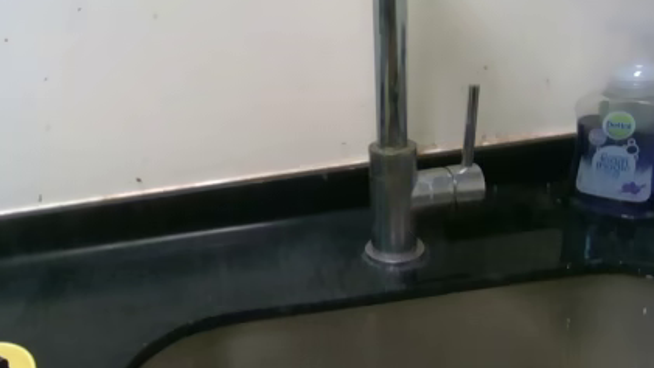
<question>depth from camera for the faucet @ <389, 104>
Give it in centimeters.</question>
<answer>39.3 centimeters.</answer>
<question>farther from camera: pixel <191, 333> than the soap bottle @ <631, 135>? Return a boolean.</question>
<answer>False</answer>
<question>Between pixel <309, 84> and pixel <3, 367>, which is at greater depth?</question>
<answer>Pixel <309, 84>.</answer>
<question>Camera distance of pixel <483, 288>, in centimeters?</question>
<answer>40.8 centimeters.</answer>
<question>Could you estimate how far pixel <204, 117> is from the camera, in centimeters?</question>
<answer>46.9 centimeters.</answer>
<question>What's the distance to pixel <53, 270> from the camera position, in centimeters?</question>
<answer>45.5 centimeters.</answer>
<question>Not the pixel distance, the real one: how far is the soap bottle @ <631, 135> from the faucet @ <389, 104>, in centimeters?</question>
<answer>21.5 centimeters.</answer>
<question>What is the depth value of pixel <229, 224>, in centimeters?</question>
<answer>49.6 centimeters.</answer>
